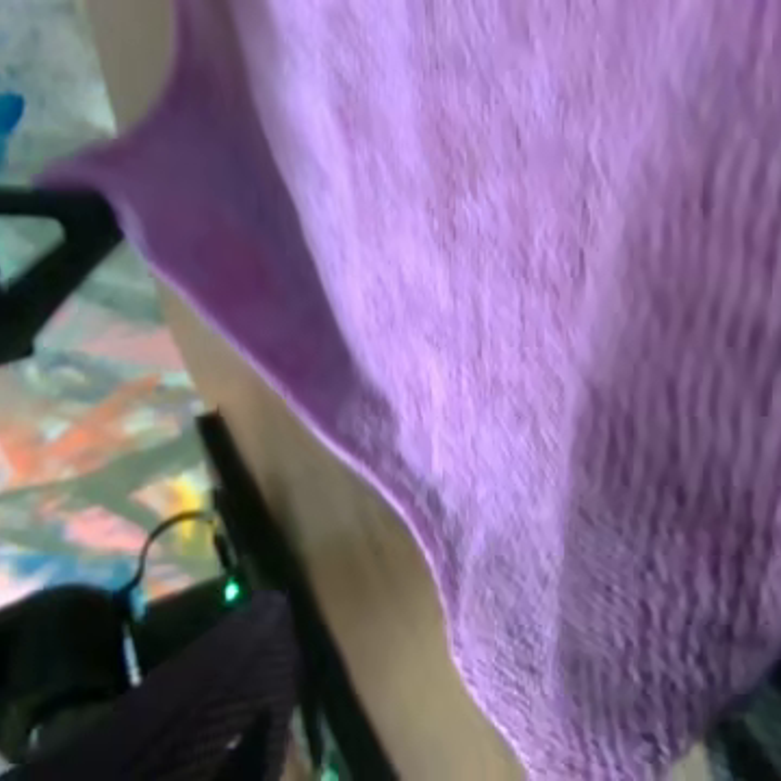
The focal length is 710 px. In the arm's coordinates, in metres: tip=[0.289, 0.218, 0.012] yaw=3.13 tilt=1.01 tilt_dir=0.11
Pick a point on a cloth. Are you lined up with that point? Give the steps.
Cloth: pixel (604, 326)
Spot straight below the gripper: (550, 613)
Error right in the picture ~ 0.000 m
Error up in the picture ~ 0.044 m
Picture right, in the arm's axes = (cos(yaw), sin(yaw)) = (cos(3.13), sin(3.13)) = (-1.000, 0.012)
Picture up, in the arm's axes = (-sin(yaw), cos(yaw)) = (-0.012, -1.000)
Move = error right * picture right + error up * picture up = 0.000 * (-1.000, 0.012) + 0.044 * (-0.012, -1.000) = (-0.001, -0.044) m
New position = tip + move = (0.289, 0.218) + (-0.001, -0.044) = (0.288, 0.174) m
Length of the move = sqrt((-0.001)**2 + (-0.044)**2) = 0.044 m
Lined up (within 0.02 m)? 0.044 >= 0.02, so no
